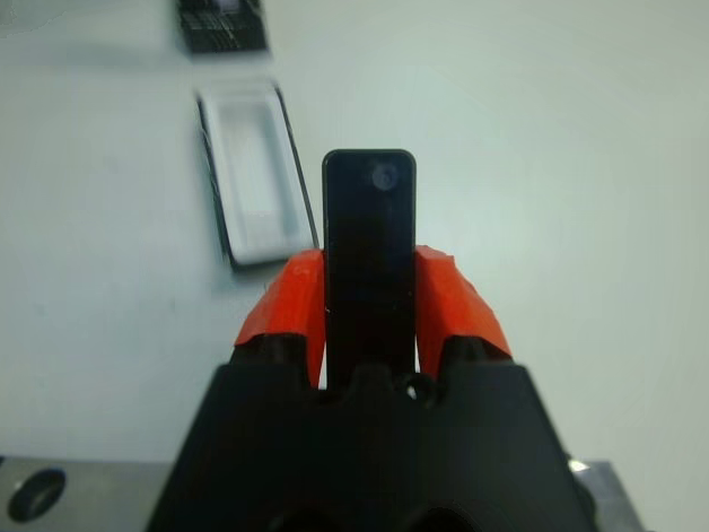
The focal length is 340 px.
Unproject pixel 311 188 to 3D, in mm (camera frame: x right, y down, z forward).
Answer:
(-26, -47, 209)

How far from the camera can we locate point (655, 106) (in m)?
0.26

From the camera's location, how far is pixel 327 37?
246mm

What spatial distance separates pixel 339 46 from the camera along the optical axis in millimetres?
244

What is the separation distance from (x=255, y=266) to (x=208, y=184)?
2.27 inches

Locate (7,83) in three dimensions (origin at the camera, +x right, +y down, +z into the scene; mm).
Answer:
(-215, -113, 212)

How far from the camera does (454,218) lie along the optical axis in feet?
0.70

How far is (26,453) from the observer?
0.15 metres

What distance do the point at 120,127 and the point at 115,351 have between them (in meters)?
0.13

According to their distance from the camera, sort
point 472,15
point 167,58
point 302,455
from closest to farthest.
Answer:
point 302,455 → point 167,58 → point 472,15

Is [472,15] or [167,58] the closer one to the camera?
[167,58]

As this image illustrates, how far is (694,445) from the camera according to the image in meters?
0.18

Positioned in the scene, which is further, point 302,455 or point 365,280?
point 365,280

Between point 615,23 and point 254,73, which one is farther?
point 615,23

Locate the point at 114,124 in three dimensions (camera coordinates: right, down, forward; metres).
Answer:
(-0.143, -0.084, 0.209)

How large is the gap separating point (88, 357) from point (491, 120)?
0.28 m

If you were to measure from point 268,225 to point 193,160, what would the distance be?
0.232 ft

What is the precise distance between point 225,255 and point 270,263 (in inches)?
1.00

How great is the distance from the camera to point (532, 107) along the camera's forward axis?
246 mm

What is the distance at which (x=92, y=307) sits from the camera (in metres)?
0.18

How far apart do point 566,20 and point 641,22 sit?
0.264 feet

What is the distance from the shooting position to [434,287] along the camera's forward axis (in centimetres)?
9.1

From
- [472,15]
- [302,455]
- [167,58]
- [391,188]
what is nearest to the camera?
[302,455]
